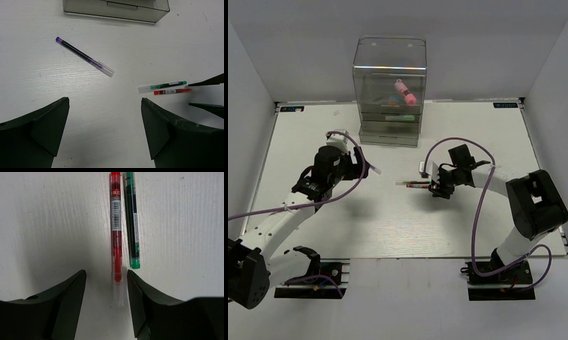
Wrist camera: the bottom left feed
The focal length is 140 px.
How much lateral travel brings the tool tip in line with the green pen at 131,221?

Right by 0.027 meters

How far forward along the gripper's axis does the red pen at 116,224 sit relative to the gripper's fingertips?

~0.034 meters

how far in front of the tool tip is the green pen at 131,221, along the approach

~0.037 meters

